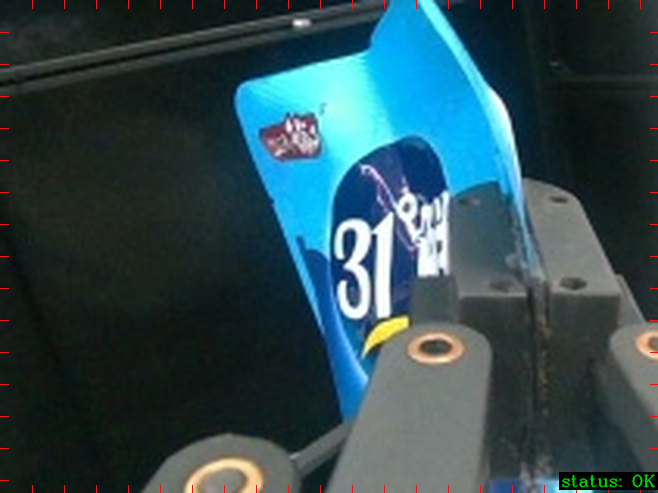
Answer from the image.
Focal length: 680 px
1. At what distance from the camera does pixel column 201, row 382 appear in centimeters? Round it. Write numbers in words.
one hundred thirty-six centimetres
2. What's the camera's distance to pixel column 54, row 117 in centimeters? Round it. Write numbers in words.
one hundred fifteen centimetres
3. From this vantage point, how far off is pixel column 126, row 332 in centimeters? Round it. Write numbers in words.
one hundred twenty-eight centimetres
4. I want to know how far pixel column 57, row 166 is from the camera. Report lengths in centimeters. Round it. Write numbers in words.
one hundred seventeen centimetres
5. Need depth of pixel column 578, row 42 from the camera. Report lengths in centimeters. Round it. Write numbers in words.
one hundred thirty-two centimetres
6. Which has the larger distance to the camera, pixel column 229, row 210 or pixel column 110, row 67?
pixel column 229, row 210
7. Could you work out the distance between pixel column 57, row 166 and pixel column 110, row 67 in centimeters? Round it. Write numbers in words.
nineteen centimetres
